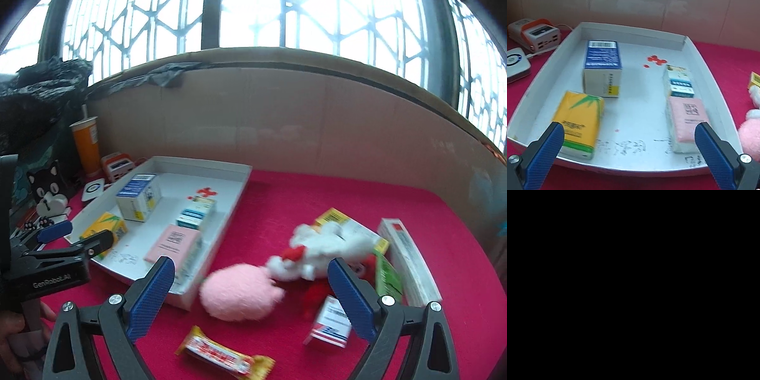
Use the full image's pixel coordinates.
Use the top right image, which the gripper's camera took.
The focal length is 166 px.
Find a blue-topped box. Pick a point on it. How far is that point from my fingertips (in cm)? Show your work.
Where the fingertips would meet: at (629, 119), depth ≈ 13.1 cm
Blue-topped box: at (602, 67), depth ≈ 20.4 cm
Ahead = object depth - fingertip depth = 20.4 - 13.1 = 7.3 cm
Right of the fingertips ≈ -3.4 cm
Down from the fingertips ≈ -4.6 cm
Total distance = √(ahead² + right² + down²) = √(7.3² + (-3.4)² + (-4.6)²) = 9.3 cm
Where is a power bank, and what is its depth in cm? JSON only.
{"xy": [537, 34], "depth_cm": 29.2}
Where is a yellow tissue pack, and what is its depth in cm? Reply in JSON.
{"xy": [579, 121], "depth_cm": 16.4}
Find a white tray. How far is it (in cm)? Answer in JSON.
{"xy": [566, 46], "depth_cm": 28.8}
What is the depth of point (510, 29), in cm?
31.6
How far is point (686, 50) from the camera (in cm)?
35.8
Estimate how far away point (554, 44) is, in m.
0.33
